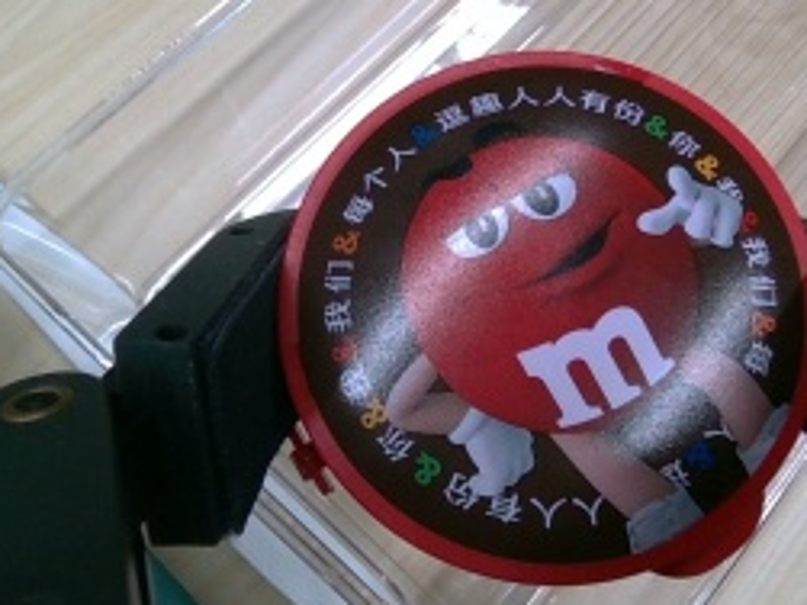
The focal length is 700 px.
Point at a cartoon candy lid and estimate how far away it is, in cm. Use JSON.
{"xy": [551, 291], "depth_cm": 7.8}
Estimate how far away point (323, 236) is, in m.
0.08
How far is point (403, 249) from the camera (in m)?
0.08
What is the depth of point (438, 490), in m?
0.07
